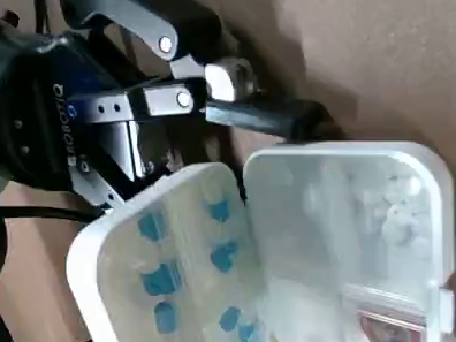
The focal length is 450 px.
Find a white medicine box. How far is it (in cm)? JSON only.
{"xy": [333, 265], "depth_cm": 16.8}
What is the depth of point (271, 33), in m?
0.161
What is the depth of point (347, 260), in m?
0.162
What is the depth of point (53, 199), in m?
0.426
